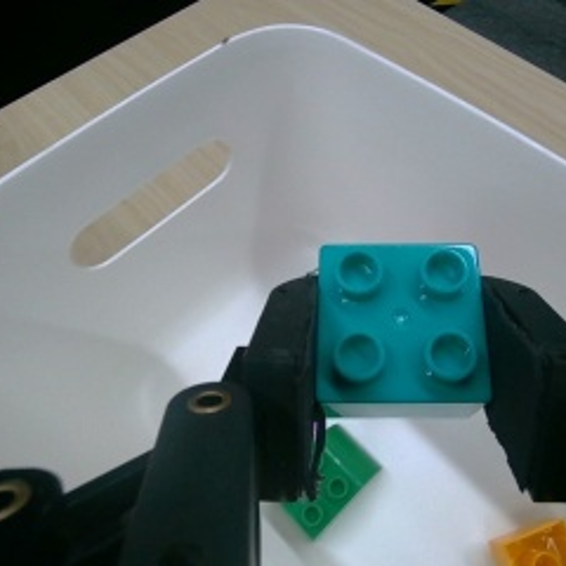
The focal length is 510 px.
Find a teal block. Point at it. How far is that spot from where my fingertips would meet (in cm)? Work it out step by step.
Where the fingertips would meet: at (393, 312), depth ≈ 11.2 cm
Teal block: at (399, 347), depth ≈ 9.4 cm
Ahead = object depth − fingertip depth = 9.4 − 11.2 = -1.8 cm
Right of the fingertips ≈ 0.0 cm
Down from the fingertips ≈ 0.5 cm
Distance = √(ahead² + right² + down²) = √((-1.8)² + 0.0² + 0.5²) = 1.9 cm
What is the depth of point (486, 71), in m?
0.409
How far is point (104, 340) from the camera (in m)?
0.247
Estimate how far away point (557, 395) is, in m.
0.072
